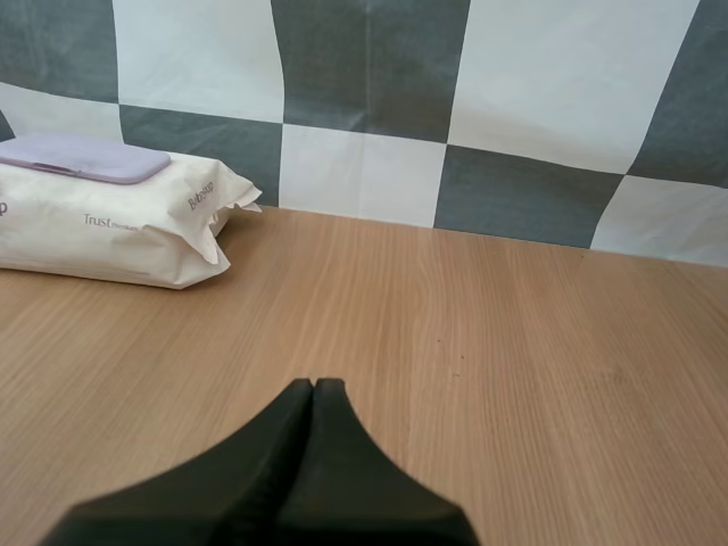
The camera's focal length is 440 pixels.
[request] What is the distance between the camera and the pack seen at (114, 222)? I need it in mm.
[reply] 289 millimeters
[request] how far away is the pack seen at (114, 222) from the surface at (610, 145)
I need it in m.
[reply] 0.390 meters
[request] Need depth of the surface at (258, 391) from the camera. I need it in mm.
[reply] 263 millimeters
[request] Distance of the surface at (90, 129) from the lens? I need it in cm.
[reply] 43.0 centimeters
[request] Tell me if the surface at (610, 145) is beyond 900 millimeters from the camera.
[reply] nope
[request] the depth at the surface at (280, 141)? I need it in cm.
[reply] 42.2 centimeters
